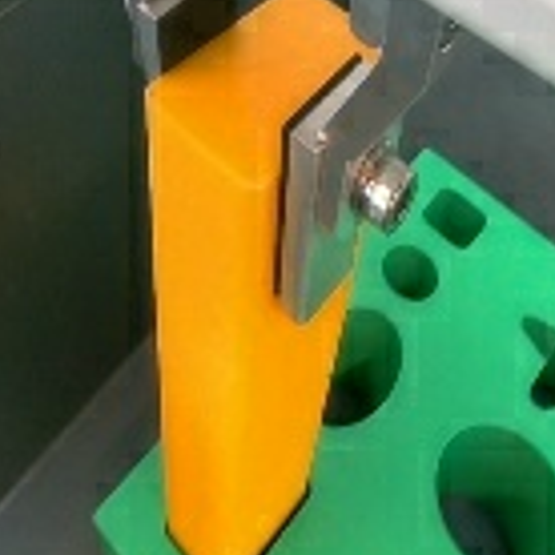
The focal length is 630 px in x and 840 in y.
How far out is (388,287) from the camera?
0.294 metres

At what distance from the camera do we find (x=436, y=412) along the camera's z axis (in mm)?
264

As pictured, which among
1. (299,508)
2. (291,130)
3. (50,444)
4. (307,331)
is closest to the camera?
(291,130)

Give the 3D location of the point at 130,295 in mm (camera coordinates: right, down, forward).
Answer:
(-74, 7, 314)

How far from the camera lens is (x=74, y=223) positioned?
0.277 m

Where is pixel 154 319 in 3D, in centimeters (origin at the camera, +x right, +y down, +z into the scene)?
(-6.5, 1.7, 33.1)

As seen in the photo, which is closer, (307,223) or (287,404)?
(307,223)

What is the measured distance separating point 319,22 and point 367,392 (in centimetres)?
19.7

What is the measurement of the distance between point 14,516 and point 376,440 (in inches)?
6.45

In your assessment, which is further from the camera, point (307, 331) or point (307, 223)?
point (307, 331)

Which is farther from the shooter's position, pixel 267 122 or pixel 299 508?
pixel 299 508

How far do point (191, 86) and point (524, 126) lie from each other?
0.290 meters

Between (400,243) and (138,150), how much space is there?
0.129 meters

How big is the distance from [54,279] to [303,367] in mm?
153

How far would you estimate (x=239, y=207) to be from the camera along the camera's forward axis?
0.377 ft

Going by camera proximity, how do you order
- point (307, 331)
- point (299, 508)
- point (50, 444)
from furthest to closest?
point (50, 444)
point (299, 508)
point (307, 331)

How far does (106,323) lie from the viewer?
0.304 metres

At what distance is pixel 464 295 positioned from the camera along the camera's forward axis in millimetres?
297

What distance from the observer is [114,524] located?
8.92 inches

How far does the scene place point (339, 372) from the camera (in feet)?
1.019

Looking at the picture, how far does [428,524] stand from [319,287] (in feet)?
0.448

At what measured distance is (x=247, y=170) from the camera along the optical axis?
113 mm

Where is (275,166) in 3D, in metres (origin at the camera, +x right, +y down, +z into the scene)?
(-0.001, -0.015, 0.115)
